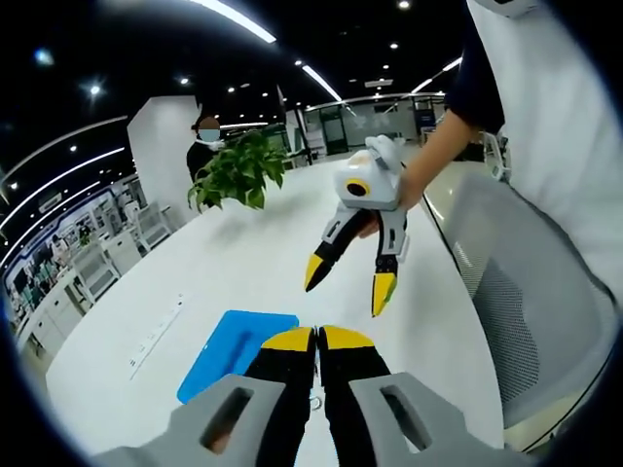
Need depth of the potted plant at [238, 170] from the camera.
62.0 cm.
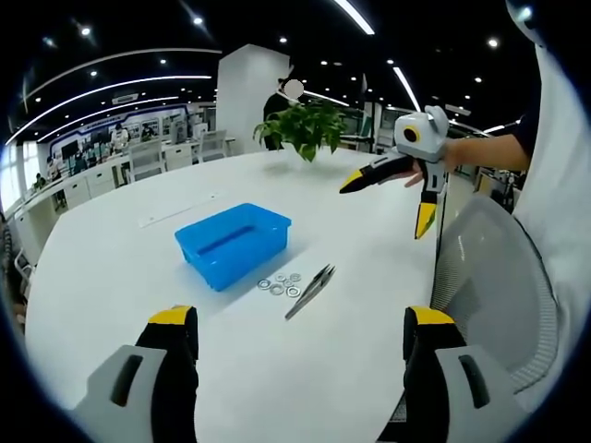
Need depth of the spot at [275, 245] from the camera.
32.0 cm.
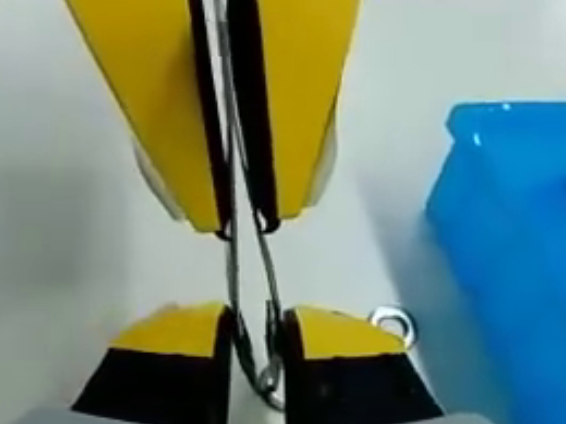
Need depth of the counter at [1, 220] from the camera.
16.3 cm.
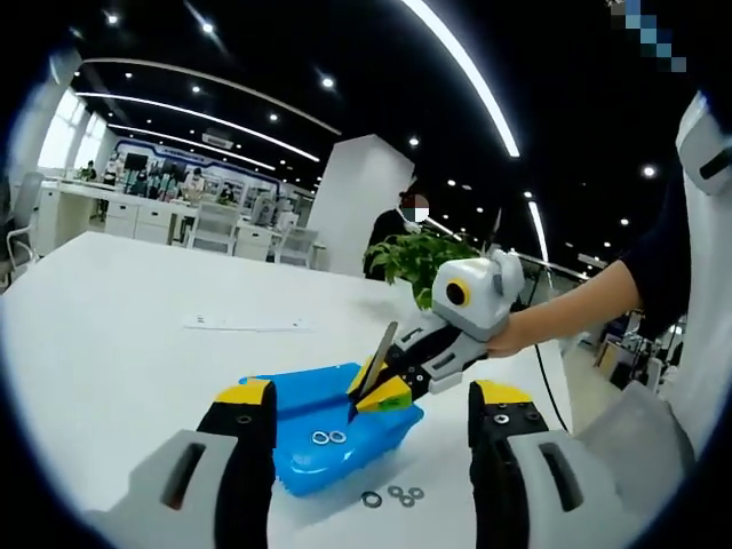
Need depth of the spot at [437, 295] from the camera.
24.1 cm.
